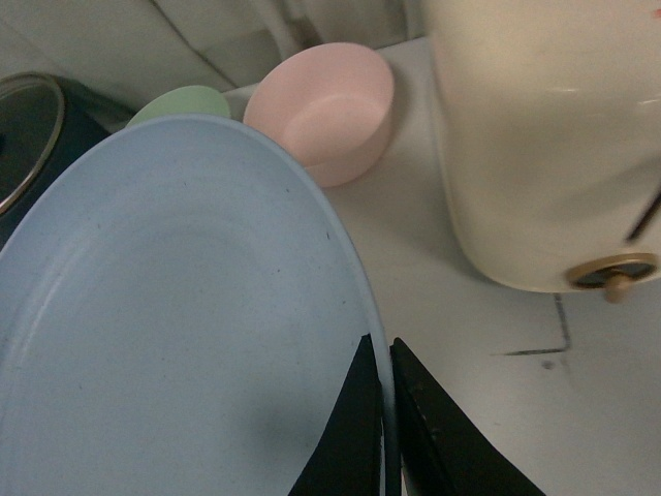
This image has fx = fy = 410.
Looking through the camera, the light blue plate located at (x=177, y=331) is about 0.145 meters away.
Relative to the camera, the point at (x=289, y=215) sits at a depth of 0.126 meters.
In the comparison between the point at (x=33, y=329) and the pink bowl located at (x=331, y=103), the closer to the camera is the point at (x=33, y=329).
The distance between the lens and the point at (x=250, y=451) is 0.120 meters.
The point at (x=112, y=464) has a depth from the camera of 0.141 meters.
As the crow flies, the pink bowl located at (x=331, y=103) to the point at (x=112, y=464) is 0.305 meters.
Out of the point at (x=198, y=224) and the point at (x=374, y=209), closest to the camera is the point at (x=198, y=224).
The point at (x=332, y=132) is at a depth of 0.346 meters.
